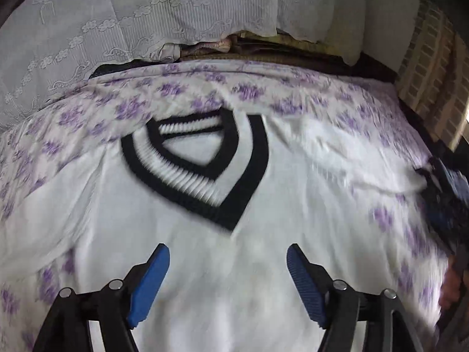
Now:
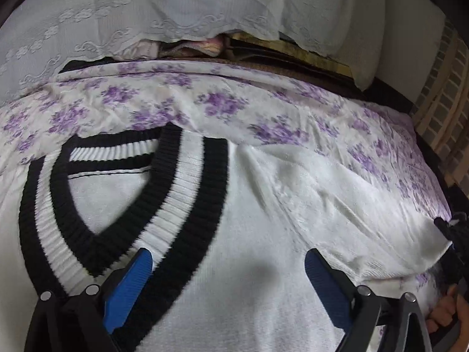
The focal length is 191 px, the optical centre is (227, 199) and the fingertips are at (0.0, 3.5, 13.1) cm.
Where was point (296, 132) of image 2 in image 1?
[299, 106]
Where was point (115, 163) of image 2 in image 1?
[196, 132]
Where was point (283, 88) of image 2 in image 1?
[287, 77]
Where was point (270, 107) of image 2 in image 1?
[280, 91]
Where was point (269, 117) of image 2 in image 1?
[281, 98]
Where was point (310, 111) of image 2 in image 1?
[307, 91]
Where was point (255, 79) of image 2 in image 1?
[267, 73]
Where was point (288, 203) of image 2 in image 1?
[301, 145]
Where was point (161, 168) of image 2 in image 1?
[229, 131]
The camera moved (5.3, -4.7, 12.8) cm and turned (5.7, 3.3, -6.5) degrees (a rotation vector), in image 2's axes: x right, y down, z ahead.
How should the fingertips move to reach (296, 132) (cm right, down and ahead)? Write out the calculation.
Same point in image 1: (299, 106)
Lens distortion: too large to triangulate
Depth by eye ≈ 23.3 cm
Right of the camera ≈ 9.1 cm
Down from the camera ≈ -8.9 cm
Offset = (right, down, depth) - fingertips = (9.1, -8.9, 23.3) - (0.0, 3.5, 13.1) = (9.1, -12.4, 10.2) cm
Between the fingers? no
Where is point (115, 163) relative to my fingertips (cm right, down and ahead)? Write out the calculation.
Same point in image 1: (196, 132)
Lens distortion: too large to triangulate
Depth by eye ≈ 15.6 cm
Right of the camera ≈ -10.6 cm
Down from the camera ≈ -3.3 cm
Offset = (right, down, depth) - fingertips = (-10.6, -3.3, 15.6) - (0.0, 3.5, 13.1) = (-10.6, -6.8, 2.5) cm
Between the fingers? no
